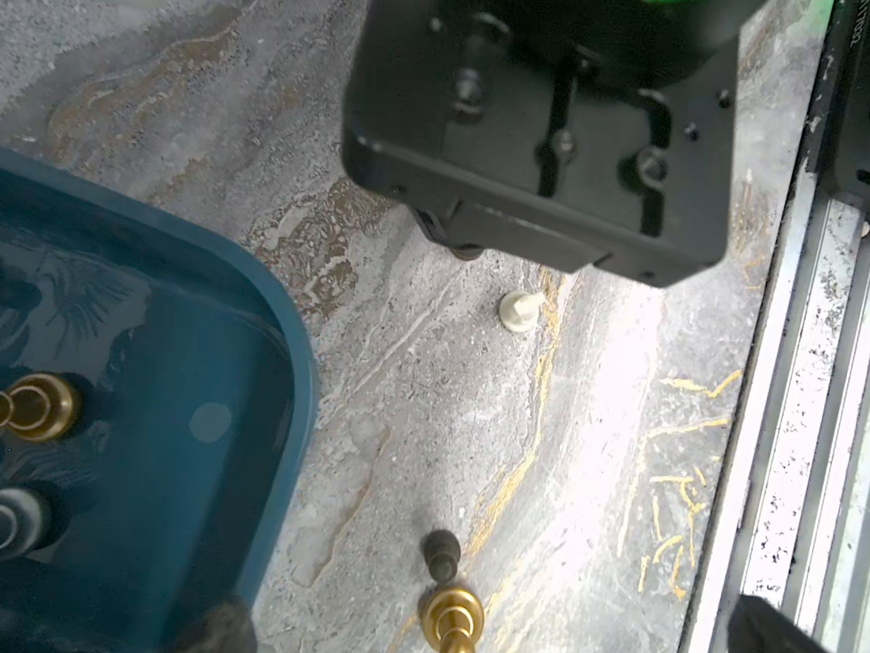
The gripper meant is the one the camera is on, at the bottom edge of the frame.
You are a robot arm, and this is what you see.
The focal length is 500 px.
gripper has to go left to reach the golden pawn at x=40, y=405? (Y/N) Y.
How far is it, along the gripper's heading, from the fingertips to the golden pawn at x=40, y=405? Close to 9.2 cm.
